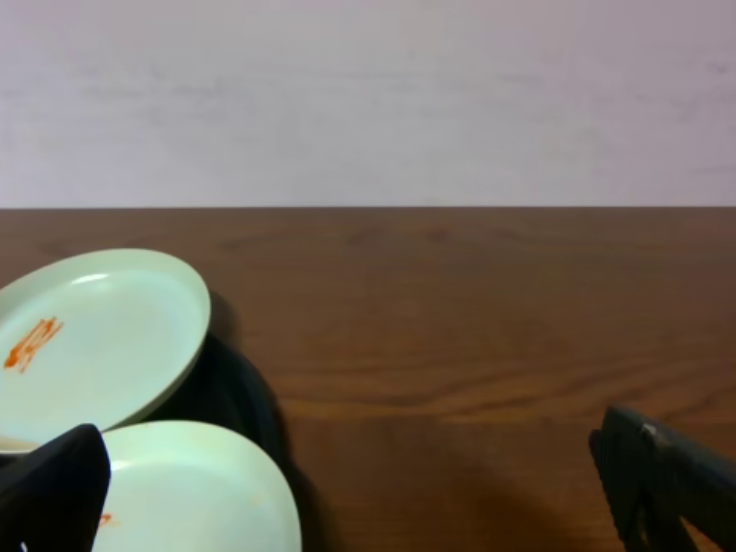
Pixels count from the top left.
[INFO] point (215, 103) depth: 54.7 centimetres.
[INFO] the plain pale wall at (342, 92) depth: 55.0 centimetres.
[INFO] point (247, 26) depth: 50.9 centimetres.
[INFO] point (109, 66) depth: 52.0 centimetres.
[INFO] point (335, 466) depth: 29.0 centimetres.
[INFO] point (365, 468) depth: 29.0 centimetres.
